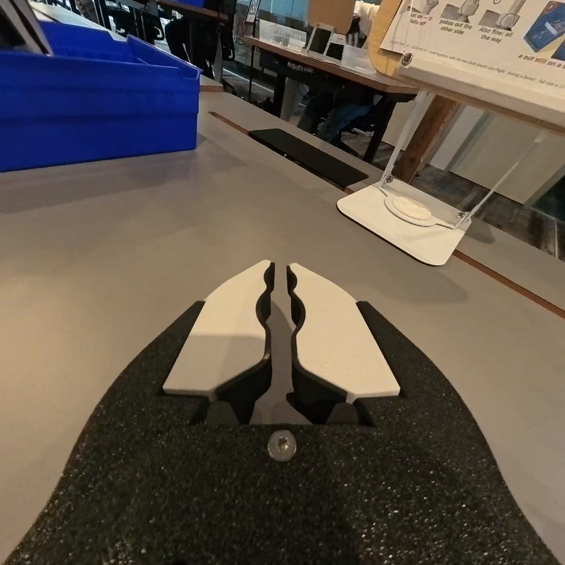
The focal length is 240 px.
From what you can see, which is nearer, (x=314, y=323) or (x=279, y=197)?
(x=314, y=323)

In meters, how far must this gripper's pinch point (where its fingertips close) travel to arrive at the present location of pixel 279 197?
0.225

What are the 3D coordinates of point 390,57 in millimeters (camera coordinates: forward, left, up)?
(304, -139, 289)

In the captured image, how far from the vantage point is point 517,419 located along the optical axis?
182 millimetres

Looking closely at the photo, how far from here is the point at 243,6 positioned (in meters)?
4.009

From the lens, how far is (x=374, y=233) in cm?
32.5

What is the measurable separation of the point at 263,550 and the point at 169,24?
4.149m

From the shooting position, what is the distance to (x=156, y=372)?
0.220 feet

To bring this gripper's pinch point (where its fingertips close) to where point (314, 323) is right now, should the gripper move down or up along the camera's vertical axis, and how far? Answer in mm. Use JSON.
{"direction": "down", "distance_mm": 25}

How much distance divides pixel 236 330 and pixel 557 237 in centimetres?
346.6

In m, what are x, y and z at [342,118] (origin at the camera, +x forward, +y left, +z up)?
(1.778, -0.451, 1.228)

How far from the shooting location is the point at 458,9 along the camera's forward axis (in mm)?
258

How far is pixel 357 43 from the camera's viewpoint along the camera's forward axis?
4.955 ft

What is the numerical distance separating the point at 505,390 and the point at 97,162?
1.647 feet

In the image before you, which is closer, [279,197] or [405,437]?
[405,437]

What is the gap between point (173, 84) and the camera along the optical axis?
306 millimetres

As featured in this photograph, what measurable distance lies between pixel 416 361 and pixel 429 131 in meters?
2.542

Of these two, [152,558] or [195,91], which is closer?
[152,558]

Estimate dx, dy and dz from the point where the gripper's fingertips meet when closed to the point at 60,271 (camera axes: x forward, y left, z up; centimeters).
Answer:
(4.6, 17.7, -0.1)

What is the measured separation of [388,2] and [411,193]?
10.04 inches

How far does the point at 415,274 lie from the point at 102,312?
1.019 feet

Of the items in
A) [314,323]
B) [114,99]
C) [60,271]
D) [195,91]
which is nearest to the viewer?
[314,323]

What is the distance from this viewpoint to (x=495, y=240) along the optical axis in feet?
1.261

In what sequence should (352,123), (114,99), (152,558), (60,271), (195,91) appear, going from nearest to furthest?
(152,558) → (60,271) → (114,99) → (195,91) → (352,123)

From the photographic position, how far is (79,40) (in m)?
0.358

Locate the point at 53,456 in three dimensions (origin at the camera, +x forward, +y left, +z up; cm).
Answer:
(11.8, 11.4, -8.7)

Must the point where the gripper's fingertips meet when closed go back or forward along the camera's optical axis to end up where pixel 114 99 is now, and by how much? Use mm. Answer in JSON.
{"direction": "forward", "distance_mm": 135}
